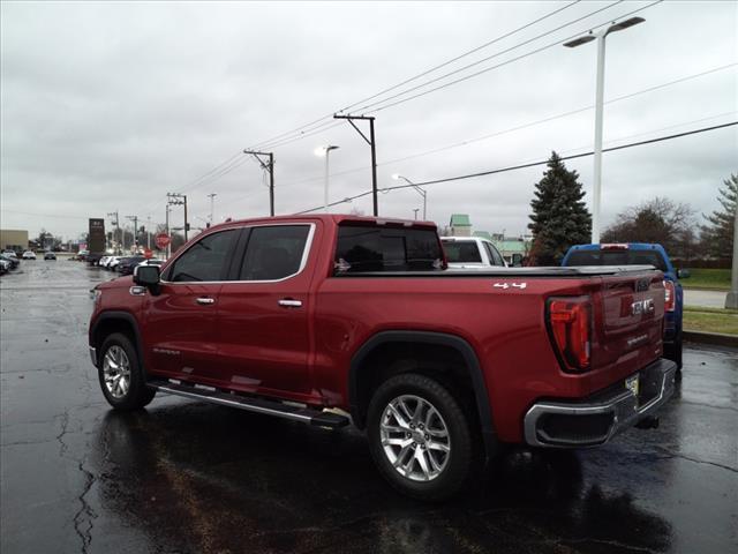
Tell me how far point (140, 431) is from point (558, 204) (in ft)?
160

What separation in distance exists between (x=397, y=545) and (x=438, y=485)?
21.8 inches

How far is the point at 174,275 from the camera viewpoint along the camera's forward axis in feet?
18.8

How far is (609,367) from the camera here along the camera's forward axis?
3539mm

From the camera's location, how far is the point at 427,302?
3.76 metres

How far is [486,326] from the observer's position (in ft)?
11.5

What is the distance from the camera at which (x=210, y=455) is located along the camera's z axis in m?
4.88

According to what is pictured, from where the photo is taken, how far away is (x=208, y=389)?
207 inches

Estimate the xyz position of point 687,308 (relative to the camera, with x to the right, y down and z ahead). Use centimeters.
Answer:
(917, 91, 1681)

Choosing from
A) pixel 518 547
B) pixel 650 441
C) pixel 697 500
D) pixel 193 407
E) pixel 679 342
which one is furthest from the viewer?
pixel 679 342

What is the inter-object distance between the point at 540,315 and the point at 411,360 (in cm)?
105

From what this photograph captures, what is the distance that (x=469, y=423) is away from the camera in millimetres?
3701

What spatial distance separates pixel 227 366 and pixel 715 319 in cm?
1249

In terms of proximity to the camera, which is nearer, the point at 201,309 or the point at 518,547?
the point at 518,547

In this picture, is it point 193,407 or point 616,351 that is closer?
point 616,351

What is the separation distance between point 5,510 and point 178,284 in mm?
2364

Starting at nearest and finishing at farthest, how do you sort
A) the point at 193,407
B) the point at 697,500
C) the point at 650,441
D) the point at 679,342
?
1. the point at 697,500
2. the point at 650,441
3. the point at 193,407
4. the point at 679,342

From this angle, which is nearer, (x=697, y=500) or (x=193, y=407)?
(x=697, y=500)

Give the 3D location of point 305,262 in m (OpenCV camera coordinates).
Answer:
(-0.50, -0.11, 4.59)

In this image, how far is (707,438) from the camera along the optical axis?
524 cm

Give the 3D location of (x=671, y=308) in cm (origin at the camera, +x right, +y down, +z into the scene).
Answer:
(402, 42, 776)

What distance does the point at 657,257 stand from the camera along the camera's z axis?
8375 millimetres

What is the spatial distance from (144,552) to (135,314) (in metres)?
3.16
